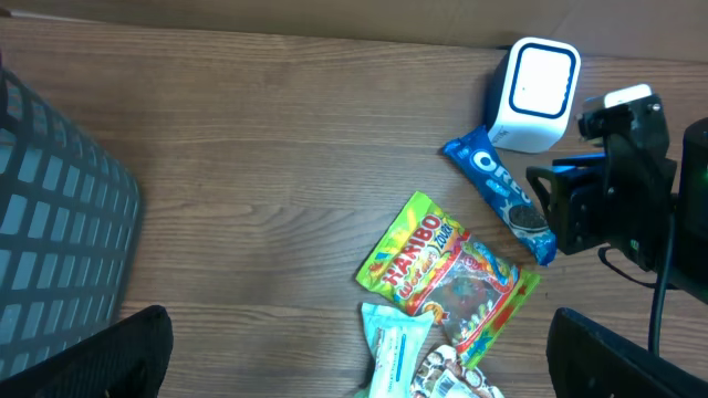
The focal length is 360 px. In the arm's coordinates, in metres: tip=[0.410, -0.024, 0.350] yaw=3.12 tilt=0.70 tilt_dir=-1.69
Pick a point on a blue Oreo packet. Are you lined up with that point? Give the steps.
Blue Oreo packet: pixel (470, 150)
Going straight down, the gripper lands at: (330, 297)
Gap right in the picture ≈ 0.174 m
Gap up in the picture ≈ 0.183 m
Picture right, in the arm's axes = (cos(yaw), sin(yaw)) = (cos(3.12), sin(3.12)) = (-1.000, 0.022)
Picture up, in the arm's axes = (-sin(yaw), cos(yaw)) = (-0.022, -1.000)
Move = gap right × picture right + gap up × picture up = 0.174 × (-1.000, 0.022) + 0.183 × (-0.022, -1.000) = (-0.178, -0.179) m
New position = tip + move = (0.410, -0.024) + (-0.178, -0.179) = (0.232, -0.203) m
Distance to move = √((-0.178)² + (-0.179)²) = 0.252 m
Lined up (within 0.02 m)? 0.252 ≥ 0.02, so no
